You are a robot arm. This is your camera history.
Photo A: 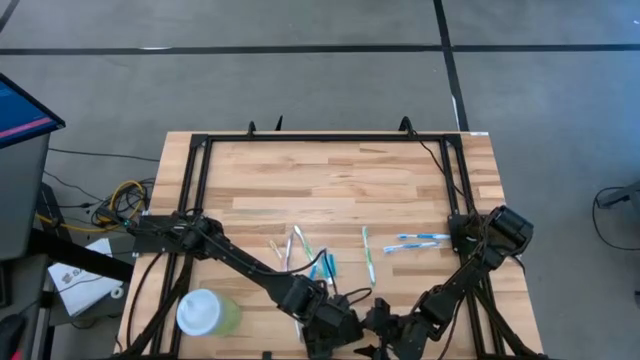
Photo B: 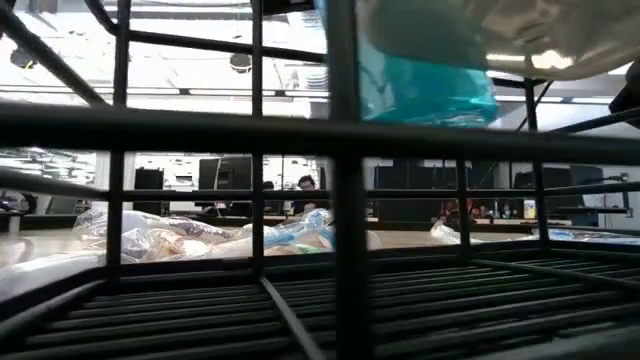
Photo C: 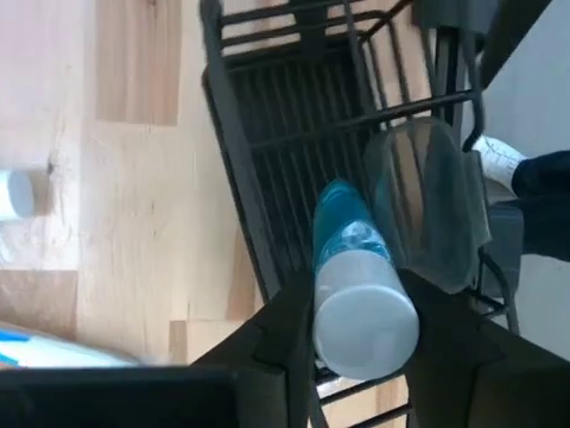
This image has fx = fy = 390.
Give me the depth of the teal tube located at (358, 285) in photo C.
Approximately 78 mm.
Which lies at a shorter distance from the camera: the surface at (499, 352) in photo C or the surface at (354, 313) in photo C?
The surface at (499, 352) in photo C is nearer.
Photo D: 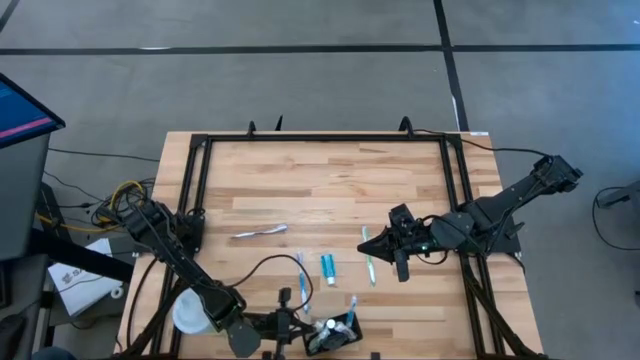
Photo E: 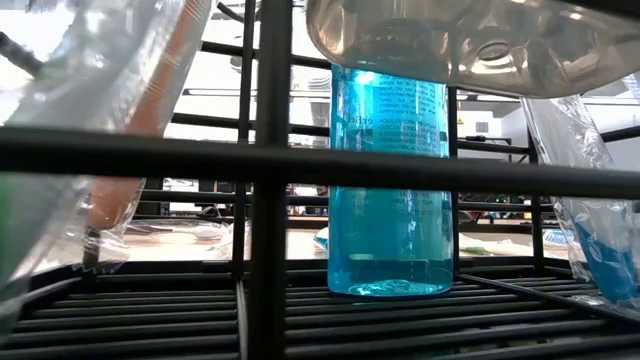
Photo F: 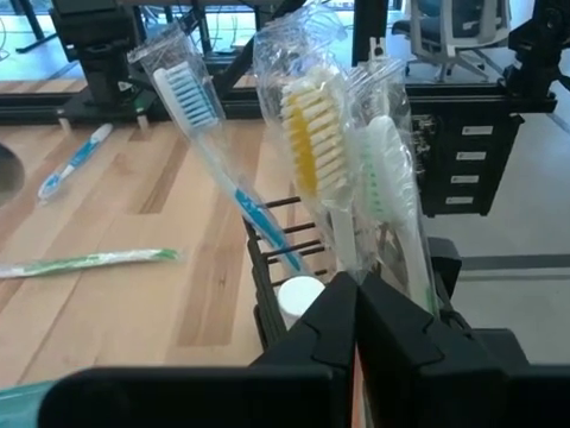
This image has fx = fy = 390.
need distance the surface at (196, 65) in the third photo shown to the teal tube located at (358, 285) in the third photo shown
It's about 161 mm.
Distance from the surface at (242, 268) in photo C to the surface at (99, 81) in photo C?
I get 115 mm.
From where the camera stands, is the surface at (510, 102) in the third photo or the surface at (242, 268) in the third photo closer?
Closer: the surface at (242, 268) in the third photo
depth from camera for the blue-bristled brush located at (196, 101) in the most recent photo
Roughly 173 mm.
